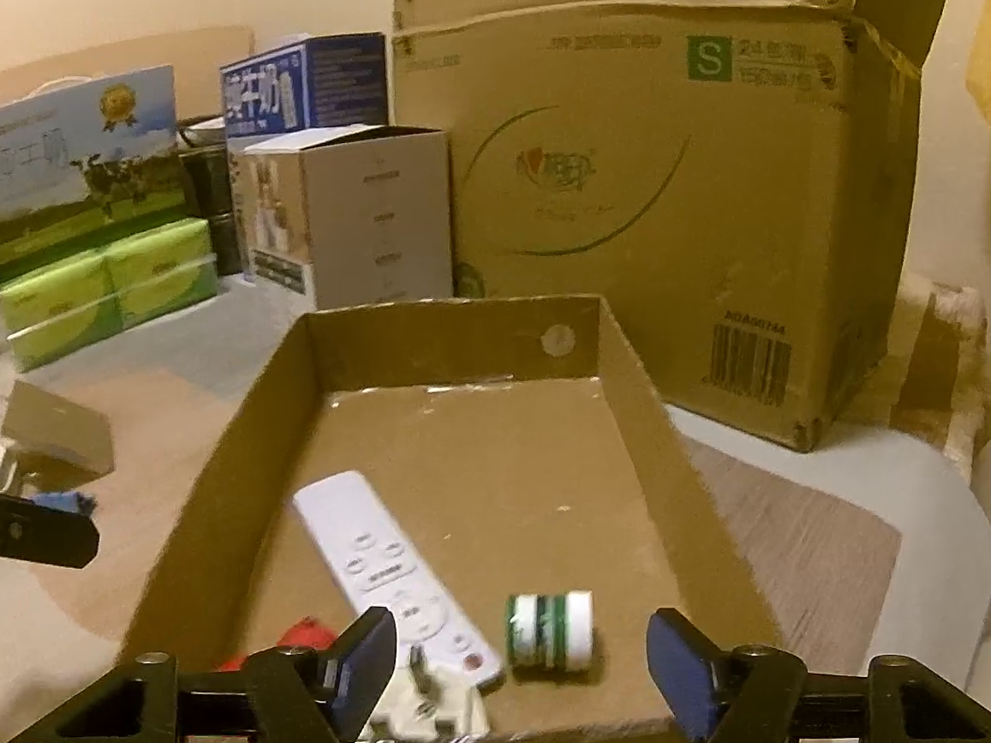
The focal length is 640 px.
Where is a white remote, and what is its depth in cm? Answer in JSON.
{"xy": [373, 560], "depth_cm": 28.2}
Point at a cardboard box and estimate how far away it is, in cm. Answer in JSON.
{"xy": [344, 216], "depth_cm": 43.8}
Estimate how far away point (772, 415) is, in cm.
38.8
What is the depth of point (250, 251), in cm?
51.1
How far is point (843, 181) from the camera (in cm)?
29.3
